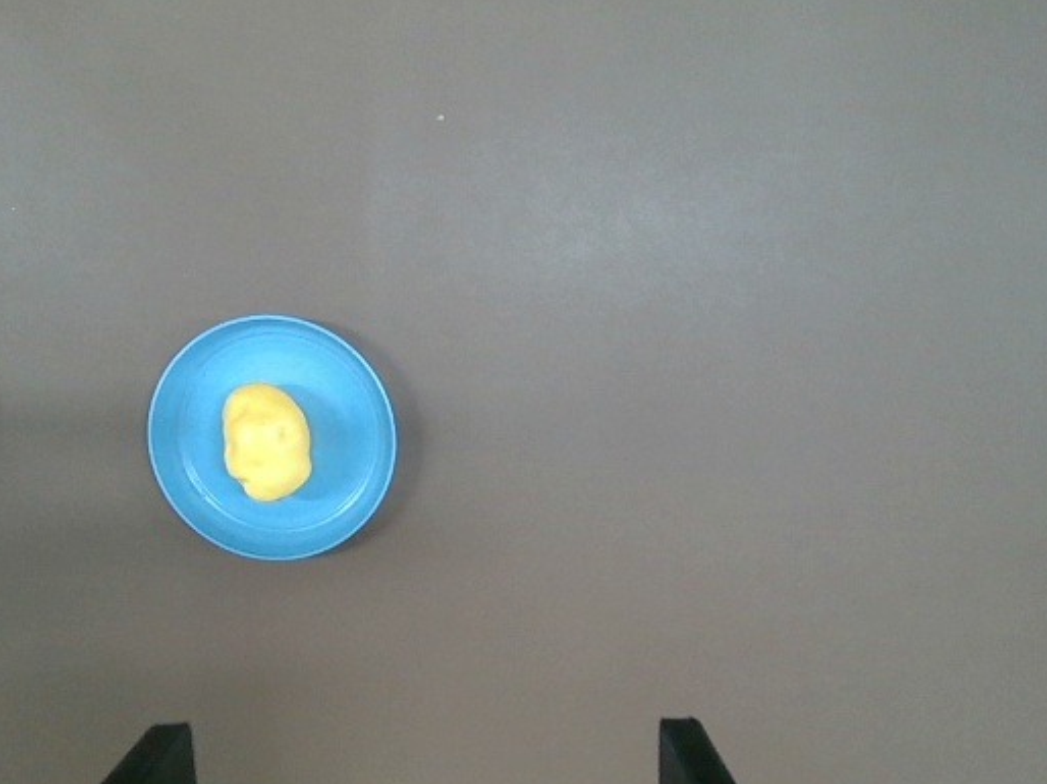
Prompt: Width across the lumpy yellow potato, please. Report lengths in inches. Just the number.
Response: 2.5

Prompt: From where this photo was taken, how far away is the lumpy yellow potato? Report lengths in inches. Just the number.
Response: 23.3

